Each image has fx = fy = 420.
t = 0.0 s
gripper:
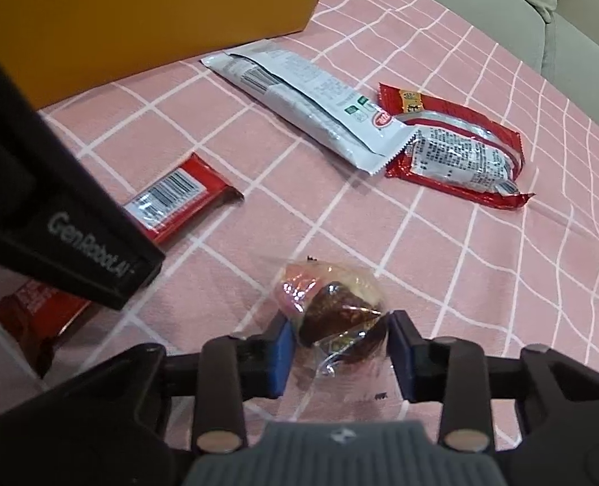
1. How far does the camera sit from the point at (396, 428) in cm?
5.8 centimetres
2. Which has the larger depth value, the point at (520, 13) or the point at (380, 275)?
the point at (520, 13)
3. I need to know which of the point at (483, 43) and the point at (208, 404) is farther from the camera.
the point at (483, 43)
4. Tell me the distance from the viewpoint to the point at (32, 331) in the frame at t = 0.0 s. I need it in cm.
14.0 centimetres
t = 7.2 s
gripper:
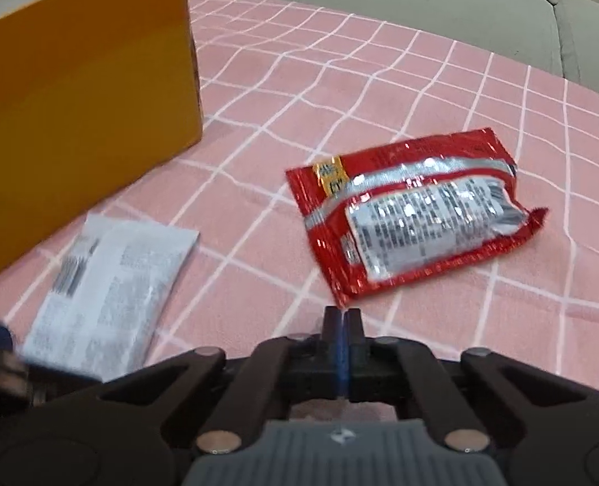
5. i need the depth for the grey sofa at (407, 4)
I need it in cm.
46.1 centimetres
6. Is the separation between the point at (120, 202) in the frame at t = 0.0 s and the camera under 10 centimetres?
no
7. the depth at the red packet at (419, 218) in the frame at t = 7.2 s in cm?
17.6 centimetres
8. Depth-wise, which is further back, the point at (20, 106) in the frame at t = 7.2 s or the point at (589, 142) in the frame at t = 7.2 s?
the point at (589, 142) in the frame at t = 7.2 s
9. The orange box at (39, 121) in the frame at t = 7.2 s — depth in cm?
16.3 centimetres
